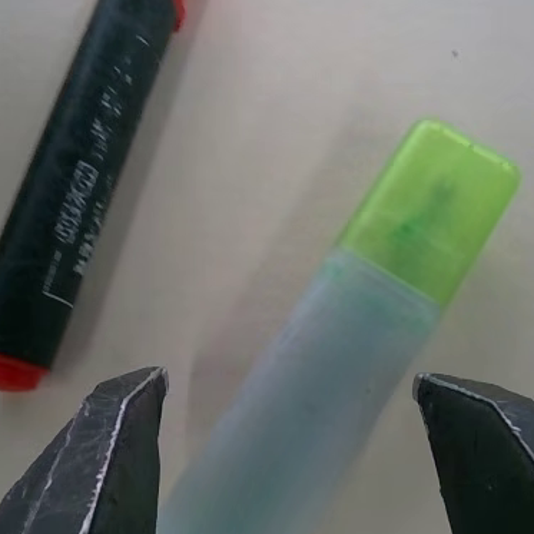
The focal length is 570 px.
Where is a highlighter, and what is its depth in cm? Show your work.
Pixel: (335, 370)
Edge pixels: (266, 350), (375, 421)
Apparent size = √((375 − 266)² + (421 − 350)²) = 130 px
Actual size ≈ 2.6 cm
Distance = focal length × actual size ÷ apparent size = 570 × 2.6 ÷ 130 = 11.4 cm
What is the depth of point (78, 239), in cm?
12.3
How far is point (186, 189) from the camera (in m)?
0.131
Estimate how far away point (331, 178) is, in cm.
13.1
